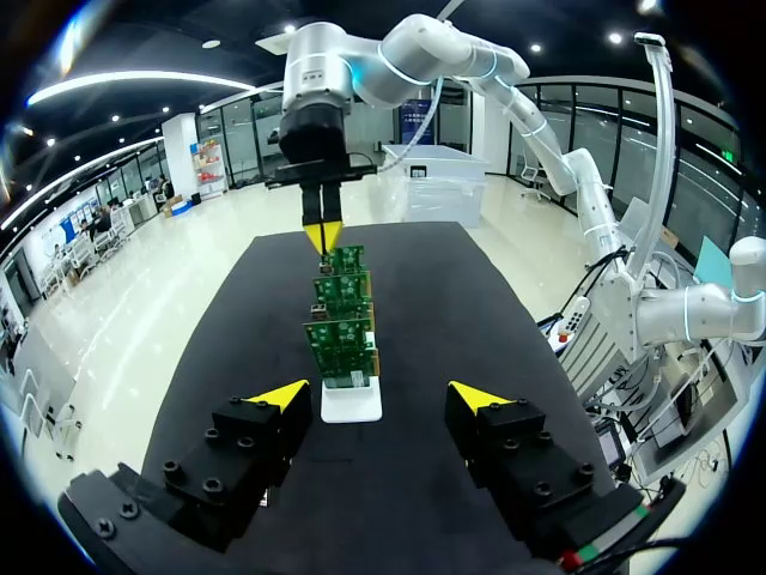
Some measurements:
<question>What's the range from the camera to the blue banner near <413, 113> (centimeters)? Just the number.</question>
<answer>400.8</answer>
